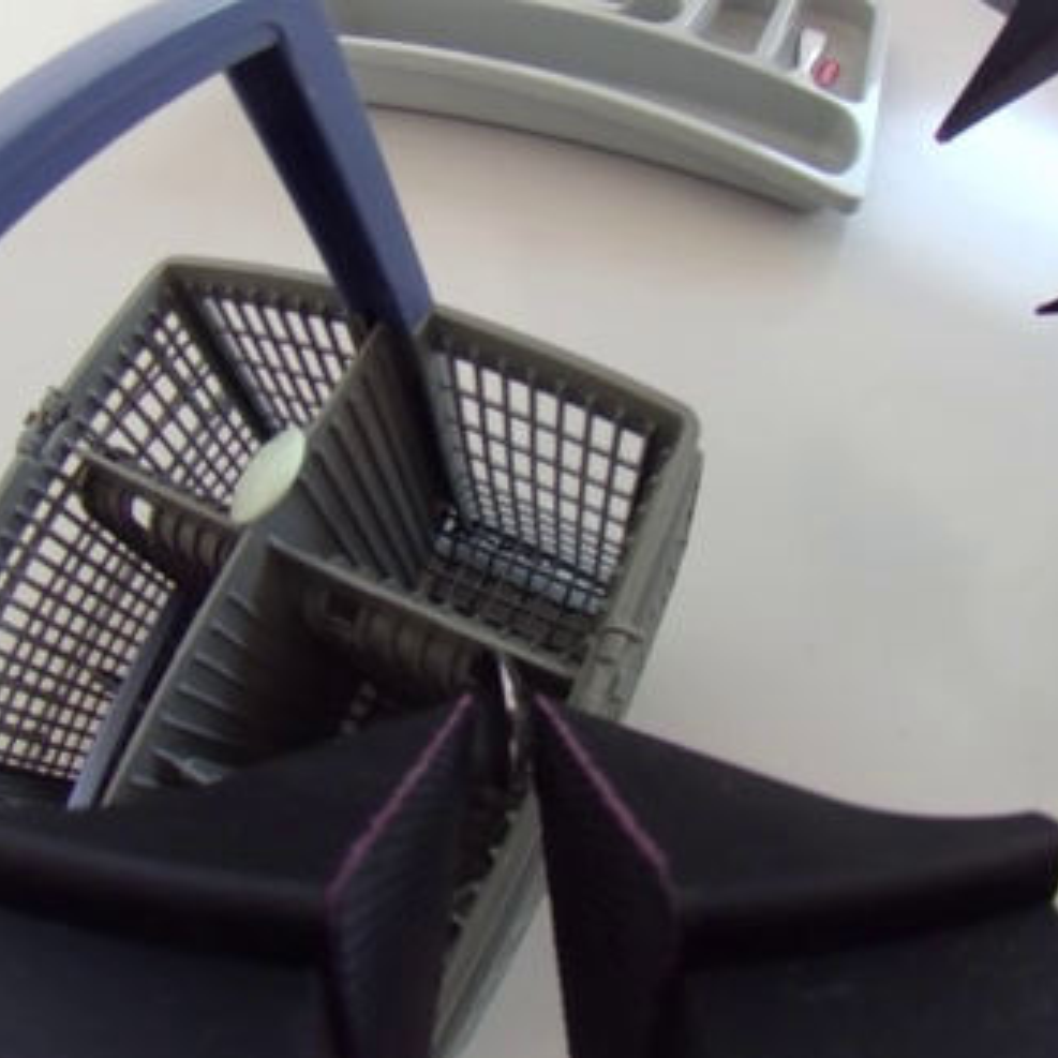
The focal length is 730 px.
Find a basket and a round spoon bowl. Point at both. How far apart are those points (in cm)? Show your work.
Basket: at (471, 483), depth ≈ 21.5 cm
Round spoon bowl: at (278, 480), depth ≈ 14.7 cm
Offset across the image ≈ 3.8 cm
Depth offset = 21.5 − 14.7 = 6.8 cm
Total distance = √(offset across the image² + depth offset²) = √(3.8² + 6.8²) = 7.8 cm
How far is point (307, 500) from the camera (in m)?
0.155
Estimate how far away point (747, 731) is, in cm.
23.0
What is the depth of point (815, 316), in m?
0.297
